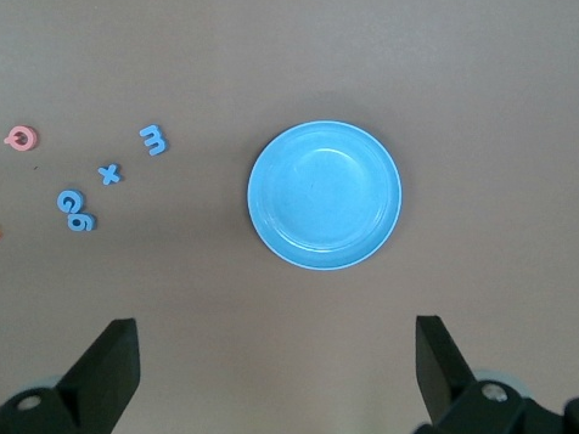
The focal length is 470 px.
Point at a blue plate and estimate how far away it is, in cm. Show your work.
Pixel: (325, 191)
Opposite edges: (248, 195), (400, 195)
Span in pixels = 400 - 248 = 152 px
True span ~ 19.6 cm
Distance from the camera = focal length * true span / span in pixels = 470 * 19.6 / 152 = 60.6 cm
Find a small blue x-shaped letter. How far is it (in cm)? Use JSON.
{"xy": [108, 175], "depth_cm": 61.8}
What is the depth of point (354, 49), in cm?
60.1
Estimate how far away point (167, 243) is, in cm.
63.8
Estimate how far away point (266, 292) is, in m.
0.649
